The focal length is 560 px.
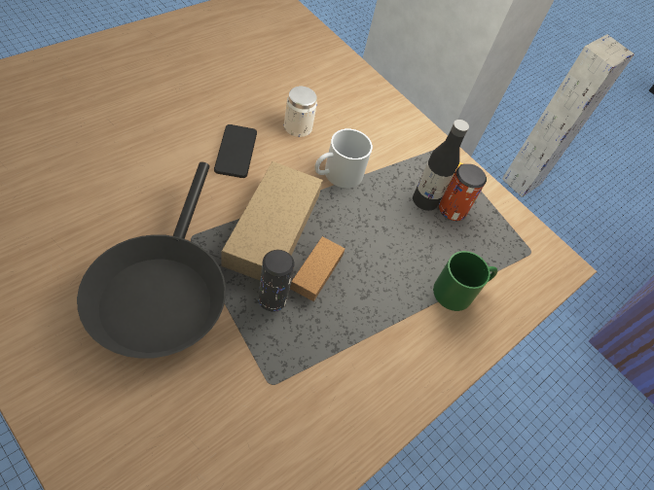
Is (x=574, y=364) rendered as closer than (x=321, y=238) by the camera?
No

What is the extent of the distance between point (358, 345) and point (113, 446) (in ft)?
1.412

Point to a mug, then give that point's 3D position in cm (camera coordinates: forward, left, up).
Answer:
[465,274], at (112.5, -28.0, -6.0)

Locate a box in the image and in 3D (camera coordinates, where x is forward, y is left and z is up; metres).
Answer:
(317, 268), at (1.073, 0.017, -0.045)

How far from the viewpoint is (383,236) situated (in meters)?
1.176

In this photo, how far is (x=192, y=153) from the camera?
122.3cm

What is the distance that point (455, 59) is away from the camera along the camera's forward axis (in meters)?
1.999

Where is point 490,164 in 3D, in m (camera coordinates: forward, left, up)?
(2.621, -0.769, 0.379)

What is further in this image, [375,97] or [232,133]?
[375,97]

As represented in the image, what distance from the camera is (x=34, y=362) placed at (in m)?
0.929

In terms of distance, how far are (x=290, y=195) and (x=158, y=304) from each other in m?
0.325

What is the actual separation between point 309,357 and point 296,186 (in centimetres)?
35.0

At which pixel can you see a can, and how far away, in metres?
[462, 192], 1.149 metres

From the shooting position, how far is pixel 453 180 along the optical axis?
1.163 metres

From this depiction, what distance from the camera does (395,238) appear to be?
117.7 cm

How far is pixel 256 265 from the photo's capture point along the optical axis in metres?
1.034

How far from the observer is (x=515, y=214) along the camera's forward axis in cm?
127.3

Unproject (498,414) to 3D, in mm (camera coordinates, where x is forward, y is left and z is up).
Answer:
(1932, -598, -591)

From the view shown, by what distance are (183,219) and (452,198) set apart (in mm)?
546

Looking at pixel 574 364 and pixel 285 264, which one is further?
pixel 574 364
